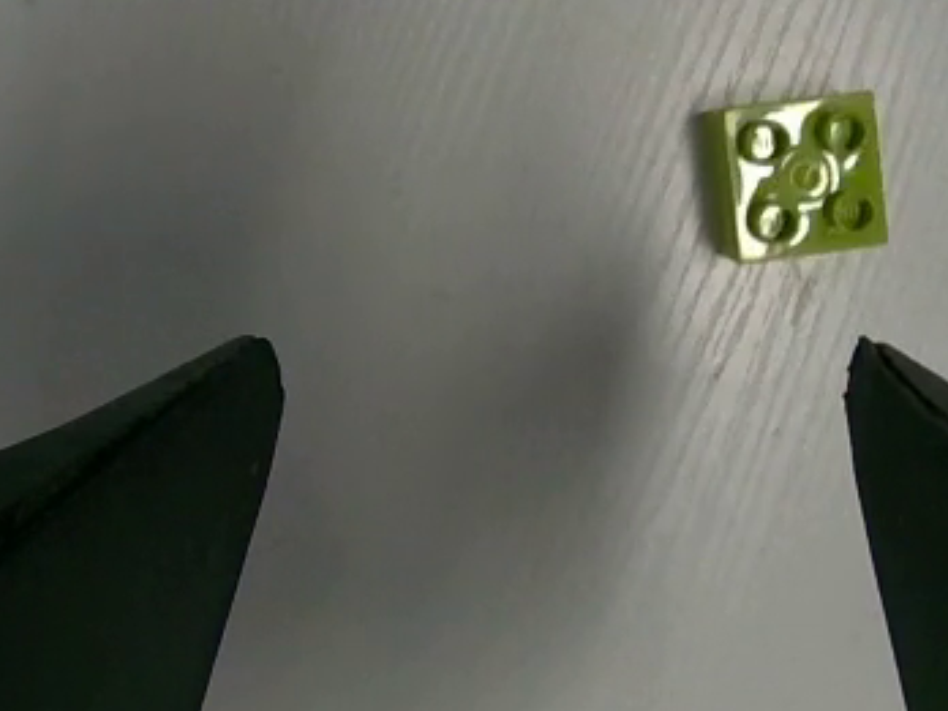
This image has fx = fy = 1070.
Operator: Left or right: which way must the jaws travel to line up with the smaller green brick?
Robot: right
Operator: By how much should the gripper move forward to bring its tips level with the smaller green brick?
Robot: 6.6 centimeters
